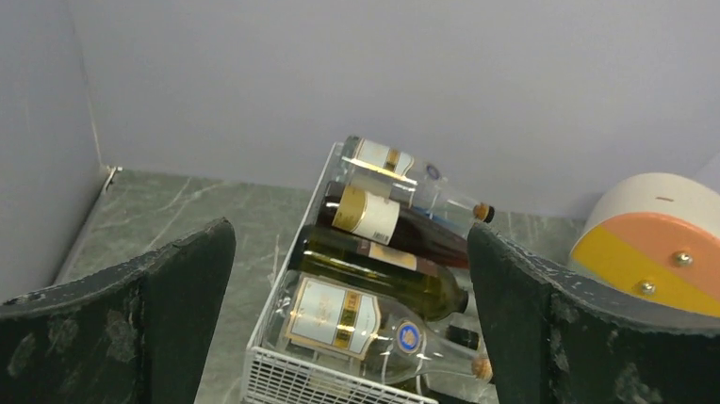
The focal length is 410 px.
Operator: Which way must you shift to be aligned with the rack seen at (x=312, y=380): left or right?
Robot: left
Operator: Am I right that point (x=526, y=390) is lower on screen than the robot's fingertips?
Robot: yes
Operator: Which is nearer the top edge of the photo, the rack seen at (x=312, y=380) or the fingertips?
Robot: the fingertips
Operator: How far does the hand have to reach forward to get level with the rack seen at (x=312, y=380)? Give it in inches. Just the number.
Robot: 0.9
